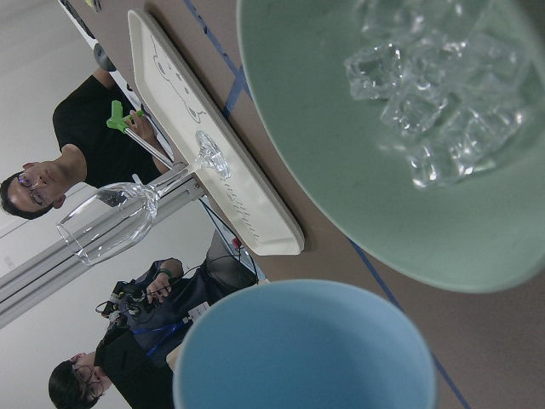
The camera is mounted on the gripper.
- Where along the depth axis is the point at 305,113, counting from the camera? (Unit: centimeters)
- The camera is 19.0 cm from the point at 305,113.
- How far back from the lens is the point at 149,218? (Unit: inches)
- It's about 18.4 in away.
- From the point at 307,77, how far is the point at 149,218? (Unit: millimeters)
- They're about 334 mm apart.
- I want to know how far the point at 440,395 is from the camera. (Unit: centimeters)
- 37.7 cm from the camera.
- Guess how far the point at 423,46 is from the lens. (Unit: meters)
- Around 0.155 m.
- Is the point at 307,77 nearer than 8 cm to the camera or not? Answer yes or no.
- no
